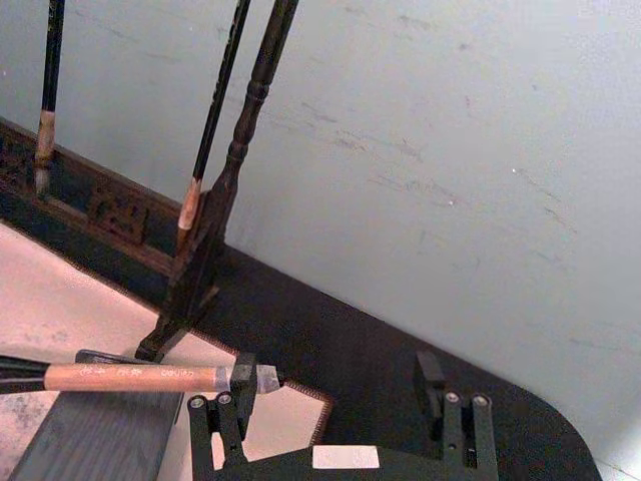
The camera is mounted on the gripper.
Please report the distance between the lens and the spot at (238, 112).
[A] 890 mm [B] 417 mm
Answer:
[B] 417 mm
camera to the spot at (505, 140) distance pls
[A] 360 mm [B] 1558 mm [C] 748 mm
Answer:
[A] 360 mm
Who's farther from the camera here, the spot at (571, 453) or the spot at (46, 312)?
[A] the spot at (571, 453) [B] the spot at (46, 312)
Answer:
[A] the spot at (571, 453)
